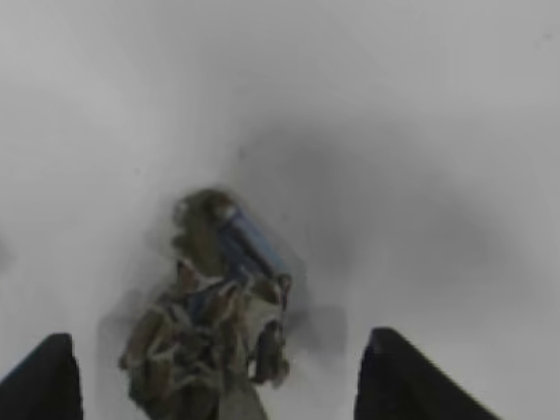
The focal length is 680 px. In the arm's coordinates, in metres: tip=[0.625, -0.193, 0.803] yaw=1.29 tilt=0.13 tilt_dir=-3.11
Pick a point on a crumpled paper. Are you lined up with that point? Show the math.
Crumpled paper: pixel (191, 373)
Spot straight below the gripper: (214, 350)
Gap right in the picture: about -0.003 m
Gap up in the picture: about 0.003 m
Picture right, in the arm's axes = (cos(yaw), sin(yaw)) = (cos(1.29), sin(1.29)) = (0.277, 0.961)
Picture up, in the arm's axes = (-sin(yaw), cos(yaw)) = (-0.961, 0.277)
Move = gap right * picture right + gap up * picture up = -0.003 * (0.277, 0.961) + 0.003 * (-0.961, 0.277) = (-0.004, -0.002) m
Goal = tip + move = (0.625, -0.193) + (-0.004, -0.002) = (0.621, -0.195) m
Distance to move = sqrt((-0.004)^2 + (-0.002)^2) = 0.004 m
Lined up (within 0.02 m)? 0.004 < 0.02, so yes
